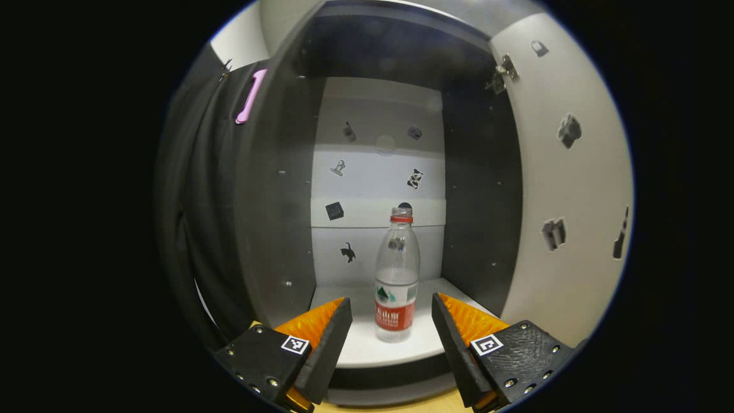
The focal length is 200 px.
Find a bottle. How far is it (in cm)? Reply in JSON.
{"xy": [396, 275], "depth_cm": 23.4}
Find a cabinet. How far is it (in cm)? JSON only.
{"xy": [275, 209], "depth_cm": 22.7}
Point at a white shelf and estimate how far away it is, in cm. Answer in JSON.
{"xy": [367, 349], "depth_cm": 22.2}
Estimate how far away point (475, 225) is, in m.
0.402
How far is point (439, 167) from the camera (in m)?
0.535
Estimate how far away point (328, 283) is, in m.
0.463
